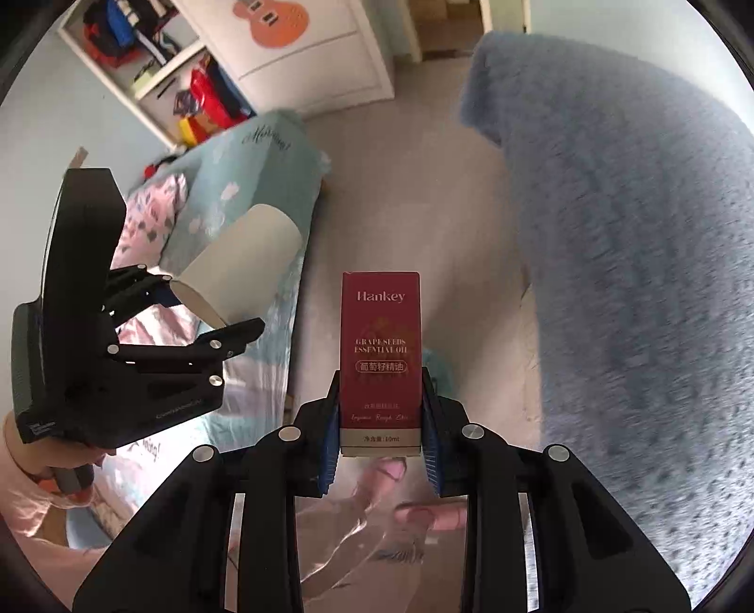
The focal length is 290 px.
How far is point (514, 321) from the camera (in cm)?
82.6
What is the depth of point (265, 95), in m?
1.304
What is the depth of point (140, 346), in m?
0.106
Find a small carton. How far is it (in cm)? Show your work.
Position in the image: (381, 313)
Edge pixels: (380, 272), (380, 455)
Size in the image = 455 − 272 = 183 px
True size ≈ 6.5 cm
Distance from the camera = focal length × true size ÷ size in the image = 290 × 6.5 ÷ 183 = 10.3 cm
